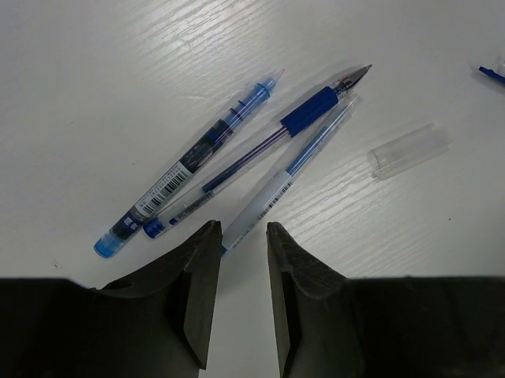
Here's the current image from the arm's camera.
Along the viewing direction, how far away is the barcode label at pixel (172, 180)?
142mm.

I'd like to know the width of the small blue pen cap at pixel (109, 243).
12mm.

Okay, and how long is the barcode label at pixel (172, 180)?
29mm.

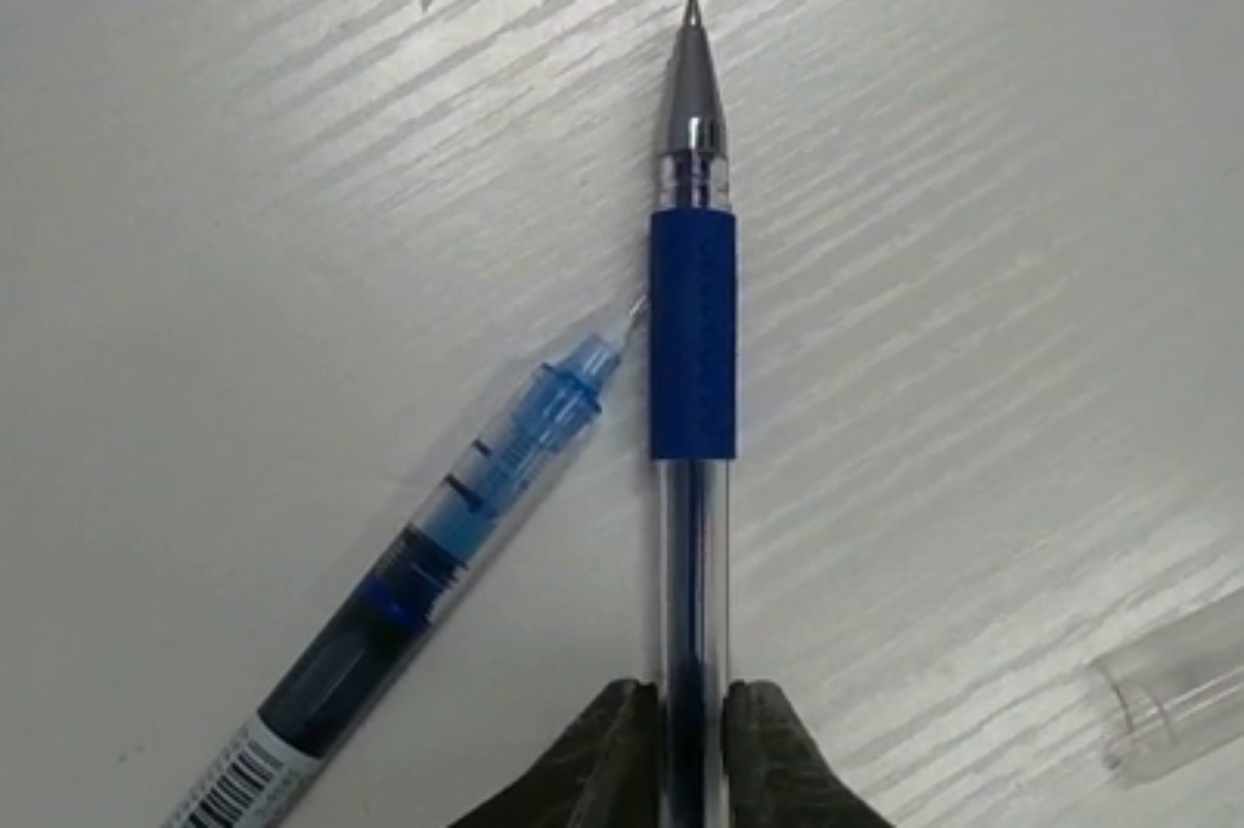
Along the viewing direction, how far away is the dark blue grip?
140mm.

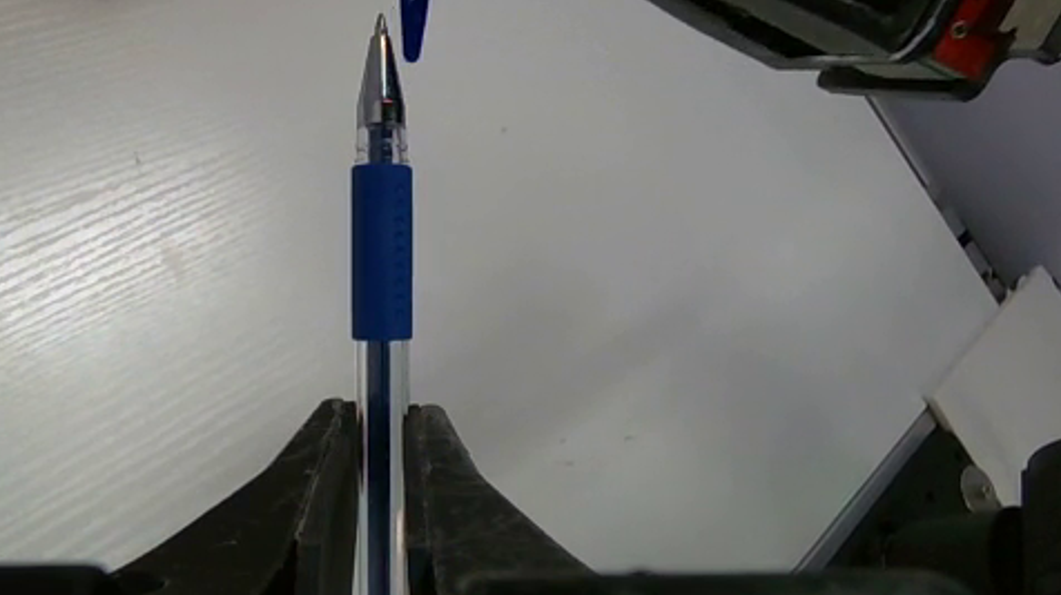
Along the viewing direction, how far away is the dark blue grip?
141mm.

